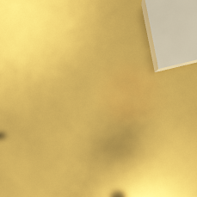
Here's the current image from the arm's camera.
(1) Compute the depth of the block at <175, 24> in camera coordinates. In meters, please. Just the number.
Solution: 0.208
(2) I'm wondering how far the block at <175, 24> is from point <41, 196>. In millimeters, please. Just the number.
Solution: 197
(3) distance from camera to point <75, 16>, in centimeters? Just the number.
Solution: 24.8
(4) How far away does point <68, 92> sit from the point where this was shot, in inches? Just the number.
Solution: 9.8
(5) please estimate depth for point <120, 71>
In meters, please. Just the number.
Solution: 0.244
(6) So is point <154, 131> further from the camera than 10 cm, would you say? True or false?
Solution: True.
